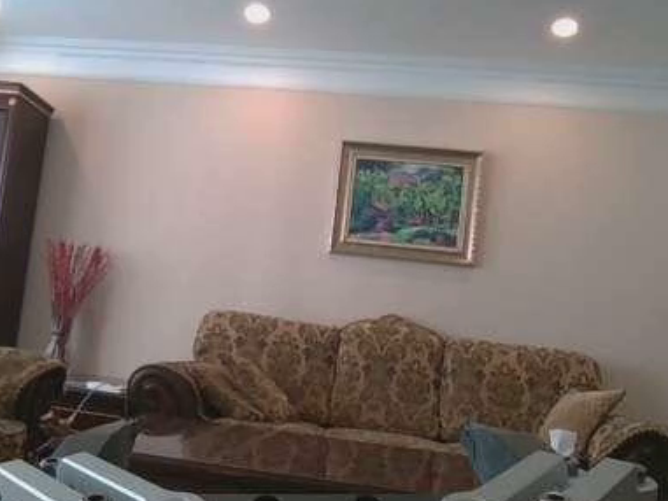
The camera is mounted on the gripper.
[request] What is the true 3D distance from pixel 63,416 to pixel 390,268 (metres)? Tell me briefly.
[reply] Roughly 1.88 metres in a straight line.
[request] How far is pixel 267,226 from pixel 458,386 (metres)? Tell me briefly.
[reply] It comes to 1.37 metres.
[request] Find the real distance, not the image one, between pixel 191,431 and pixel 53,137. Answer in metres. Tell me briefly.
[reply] I'd say 2.60 metres.
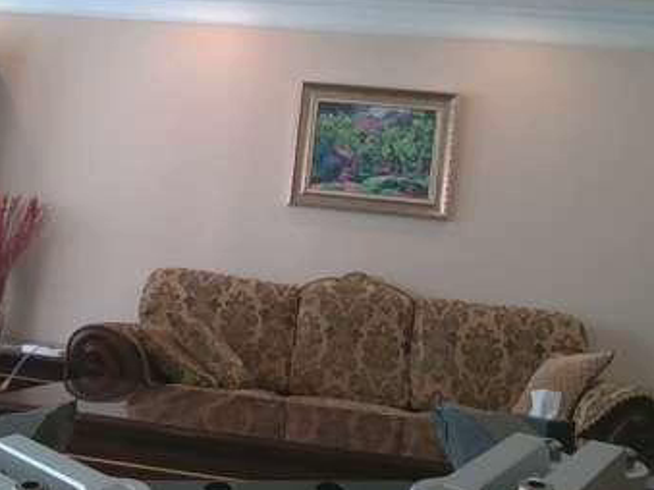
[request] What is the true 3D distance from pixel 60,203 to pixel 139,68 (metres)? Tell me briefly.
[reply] Roughly 0.84 metres in a straight line.
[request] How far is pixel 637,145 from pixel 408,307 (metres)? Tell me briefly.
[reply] It comes to 1.41 metres.
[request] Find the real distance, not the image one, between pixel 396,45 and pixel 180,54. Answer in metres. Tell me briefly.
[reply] I'd say 1.13 metres.
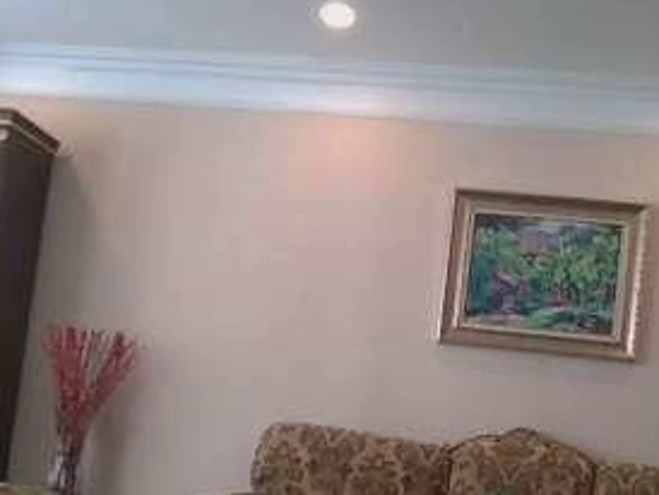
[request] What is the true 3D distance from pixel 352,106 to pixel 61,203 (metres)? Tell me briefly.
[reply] Roughly 1.35 metres in a straight line.
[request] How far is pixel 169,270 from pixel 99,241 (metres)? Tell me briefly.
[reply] It comes to 0.35 metres.
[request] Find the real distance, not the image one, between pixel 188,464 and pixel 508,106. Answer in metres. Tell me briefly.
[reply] I'd say 2.01 metres.
